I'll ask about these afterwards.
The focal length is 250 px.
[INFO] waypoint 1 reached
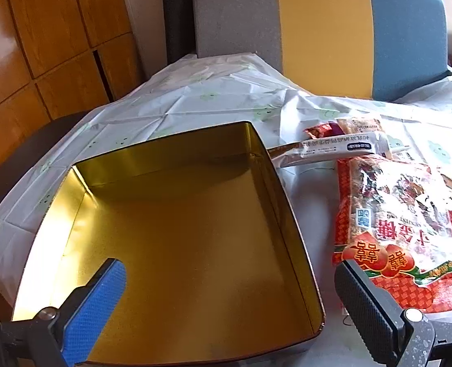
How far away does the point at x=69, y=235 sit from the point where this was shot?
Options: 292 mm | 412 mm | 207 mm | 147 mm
292 mm
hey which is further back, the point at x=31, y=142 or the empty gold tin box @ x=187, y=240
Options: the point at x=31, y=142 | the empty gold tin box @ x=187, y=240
the point at x=31, y=142
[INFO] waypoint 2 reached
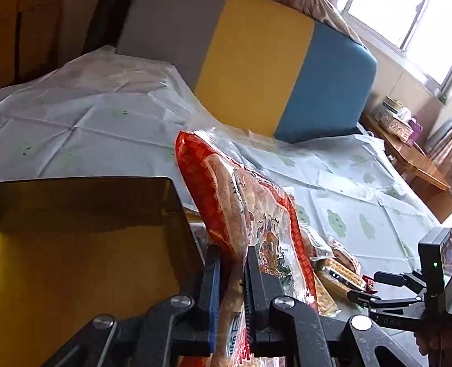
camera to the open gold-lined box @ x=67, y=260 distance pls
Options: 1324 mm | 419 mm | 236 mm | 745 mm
236 mm
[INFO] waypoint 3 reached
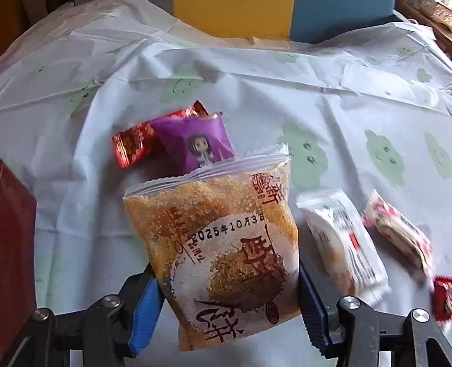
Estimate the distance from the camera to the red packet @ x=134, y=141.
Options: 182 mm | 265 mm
182 mm
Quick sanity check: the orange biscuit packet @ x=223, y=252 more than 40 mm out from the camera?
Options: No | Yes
Yes
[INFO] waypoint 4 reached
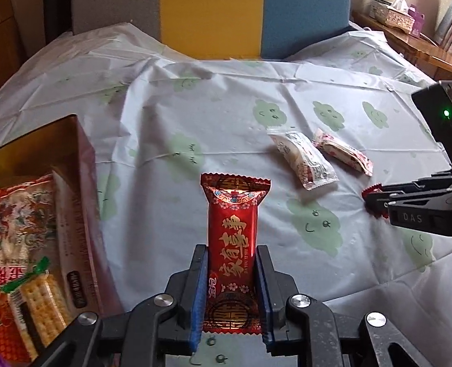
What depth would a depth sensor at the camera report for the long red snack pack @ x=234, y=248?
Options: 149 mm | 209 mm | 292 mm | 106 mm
106 mm
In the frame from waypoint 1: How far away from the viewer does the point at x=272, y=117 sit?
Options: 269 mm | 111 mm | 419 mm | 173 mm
419 mm
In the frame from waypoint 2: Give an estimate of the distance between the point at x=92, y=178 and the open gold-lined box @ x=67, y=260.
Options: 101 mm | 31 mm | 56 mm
101 mm
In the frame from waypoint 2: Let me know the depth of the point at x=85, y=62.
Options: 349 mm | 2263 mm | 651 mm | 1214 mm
651 mm
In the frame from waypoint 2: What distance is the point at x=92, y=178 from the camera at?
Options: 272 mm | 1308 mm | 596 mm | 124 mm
272 mm
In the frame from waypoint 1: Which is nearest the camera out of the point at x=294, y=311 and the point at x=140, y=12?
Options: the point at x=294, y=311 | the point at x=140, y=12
the point at x=294, y=311
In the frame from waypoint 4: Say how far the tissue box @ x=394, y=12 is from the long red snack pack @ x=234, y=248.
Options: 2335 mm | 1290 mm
1290 mm
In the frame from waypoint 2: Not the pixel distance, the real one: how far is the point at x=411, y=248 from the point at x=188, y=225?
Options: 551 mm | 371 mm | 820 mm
551 mm
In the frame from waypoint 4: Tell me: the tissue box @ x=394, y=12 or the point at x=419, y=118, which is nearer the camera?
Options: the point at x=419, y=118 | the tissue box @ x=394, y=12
the point at x=419, y=118
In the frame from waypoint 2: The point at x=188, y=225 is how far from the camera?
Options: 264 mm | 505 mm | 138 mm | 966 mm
264 mm
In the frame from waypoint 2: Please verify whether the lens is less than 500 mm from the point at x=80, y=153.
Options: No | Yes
Yes
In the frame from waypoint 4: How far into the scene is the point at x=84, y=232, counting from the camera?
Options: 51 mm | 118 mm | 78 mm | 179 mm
179 mm
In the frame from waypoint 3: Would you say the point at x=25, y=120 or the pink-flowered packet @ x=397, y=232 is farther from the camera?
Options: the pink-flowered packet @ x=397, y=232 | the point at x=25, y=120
the point at x=25, y=120
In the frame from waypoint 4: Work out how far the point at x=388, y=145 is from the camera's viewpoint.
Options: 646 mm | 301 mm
301 mm
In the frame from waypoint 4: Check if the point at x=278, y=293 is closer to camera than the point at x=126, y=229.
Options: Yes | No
Yes
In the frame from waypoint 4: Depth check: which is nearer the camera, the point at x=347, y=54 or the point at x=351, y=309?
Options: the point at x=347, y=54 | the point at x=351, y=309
the point at x=351, y=309
